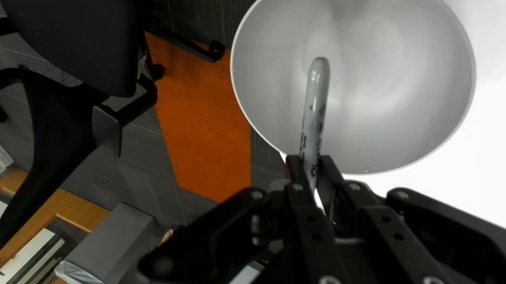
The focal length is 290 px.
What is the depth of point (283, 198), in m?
0.128
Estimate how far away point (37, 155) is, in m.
0.893
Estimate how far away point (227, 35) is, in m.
1.144
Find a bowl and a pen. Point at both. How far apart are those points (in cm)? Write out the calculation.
Bowl: at (395, 126), depth ≈ 25.3 cm
Pen: at (316, 99), depth ≈ 15.3 cm
Gap across the image ≈ 9.0 cm
Depth gap = 25.3 - 15.3 = 10.0 cm
Straight-line distance = √(gap across the image² + depth gap²) = √(9.0² + 10.0²) = 13.5 cm
